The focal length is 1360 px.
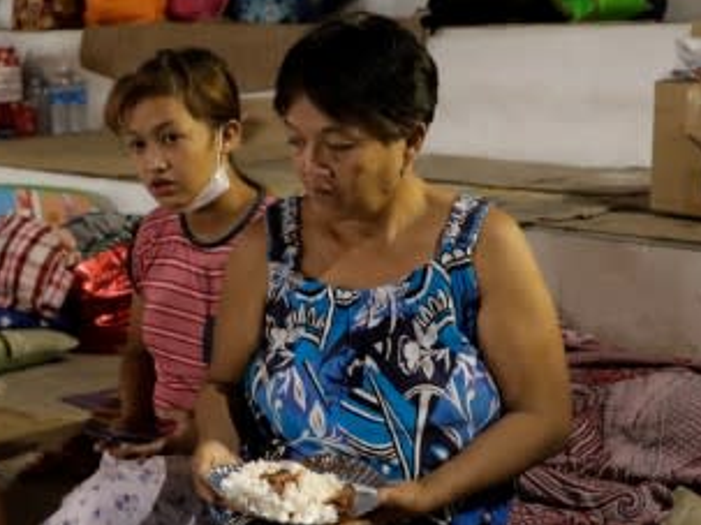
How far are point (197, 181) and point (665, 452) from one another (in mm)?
1007

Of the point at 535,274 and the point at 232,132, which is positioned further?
the point at 232,132

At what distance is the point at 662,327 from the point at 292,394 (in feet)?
4.41

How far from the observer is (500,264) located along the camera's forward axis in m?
1.69

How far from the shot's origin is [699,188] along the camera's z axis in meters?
3.17

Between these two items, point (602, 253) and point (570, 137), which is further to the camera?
point (570, 137)

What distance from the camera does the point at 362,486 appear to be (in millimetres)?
1554

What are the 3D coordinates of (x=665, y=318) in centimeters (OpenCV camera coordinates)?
(65, 11, 284)

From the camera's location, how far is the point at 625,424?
258 cm

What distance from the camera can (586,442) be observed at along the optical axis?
8.51 ft

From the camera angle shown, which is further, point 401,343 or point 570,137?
point 570,137

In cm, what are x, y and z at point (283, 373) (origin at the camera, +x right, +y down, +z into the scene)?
(-9, 14, 173)

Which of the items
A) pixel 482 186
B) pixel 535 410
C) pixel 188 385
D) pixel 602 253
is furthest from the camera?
pixel 482 186

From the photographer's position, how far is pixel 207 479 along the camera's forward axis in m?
1.60

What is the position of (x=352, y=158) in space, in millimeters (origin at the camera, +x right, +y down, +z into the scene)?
(2, -125, 1639)

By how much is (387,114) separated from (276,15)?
12.9ft

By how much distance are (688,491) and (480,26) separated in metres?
2.55

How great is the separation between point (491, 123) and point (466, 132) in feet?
0.38

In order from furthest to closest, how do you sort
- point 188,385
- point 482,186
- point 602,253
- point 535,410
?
point 482,186 → point 602,253 → point 188,385 → point 535,410

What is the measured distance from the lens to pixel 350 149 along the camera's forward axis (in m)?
1.64

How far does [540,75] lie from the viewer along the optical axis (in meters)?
4.30

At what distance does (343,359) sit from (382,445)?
0.38 ft

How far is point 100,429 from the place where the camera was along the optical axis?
253cm
